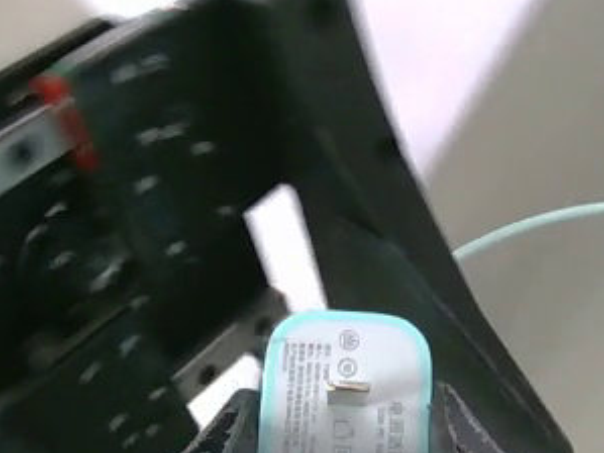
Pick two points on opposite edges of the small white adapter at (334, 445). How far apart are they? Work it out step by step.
Physical size ≈ 2.6 cm
Edge pixels: (259, 442), (426, 449)
Size in the image = √((426 - 259)² + (449 - 442)²) = 167 px
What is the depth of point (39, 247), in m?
0.157
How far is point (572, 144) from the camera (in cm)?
57.9
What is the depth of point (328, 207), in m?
0.182
